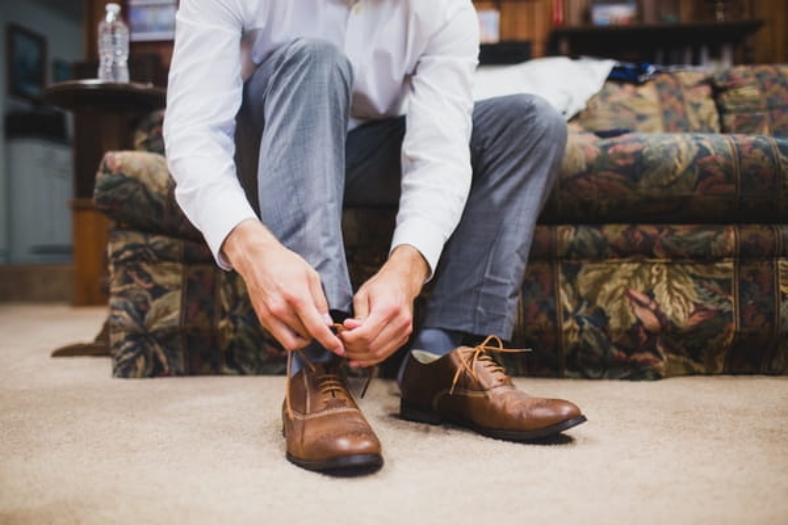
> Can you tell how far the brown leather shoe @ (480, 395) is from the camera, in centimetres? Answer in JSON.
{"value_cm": 134.9}
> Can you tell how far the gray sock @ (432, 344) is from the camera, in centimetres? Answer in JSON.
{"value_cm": 150.5}
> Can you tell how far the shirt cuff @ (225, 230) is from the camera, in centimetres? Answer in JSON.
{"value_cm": 131.3}
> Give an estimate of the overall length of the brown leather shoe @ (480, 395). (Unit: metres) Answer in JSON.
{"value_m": 0.276}
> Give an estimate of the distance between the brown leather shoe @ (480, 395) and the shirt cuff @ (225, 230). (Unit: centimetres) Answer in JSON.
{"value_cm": 45.2}
